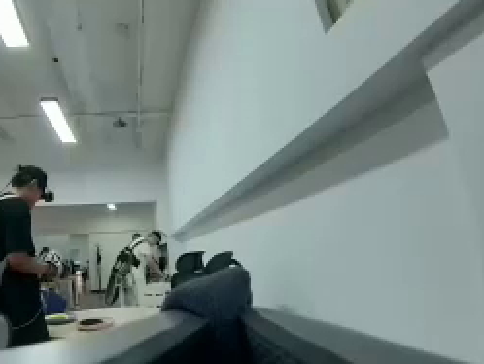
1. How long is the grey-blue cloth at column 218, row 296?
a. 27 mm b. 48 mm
a
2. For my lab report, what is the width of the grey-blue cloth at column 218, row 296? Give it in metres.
0.018 m
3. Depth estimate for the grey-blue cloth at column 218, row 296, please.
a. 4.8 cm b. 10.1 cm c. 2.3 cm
b
